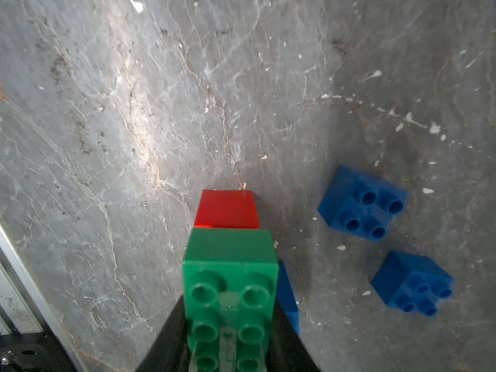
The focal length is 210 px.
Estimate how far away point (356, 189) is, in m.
0.112
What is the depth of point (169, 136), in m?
0.122
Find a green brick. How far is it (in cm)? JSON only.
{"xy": [229, 265], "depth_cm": 6.5}
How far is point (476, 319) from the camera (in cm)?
17.4
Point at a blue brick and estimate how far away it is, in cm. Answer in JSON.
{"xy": [411, 283], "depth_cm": 13.5}
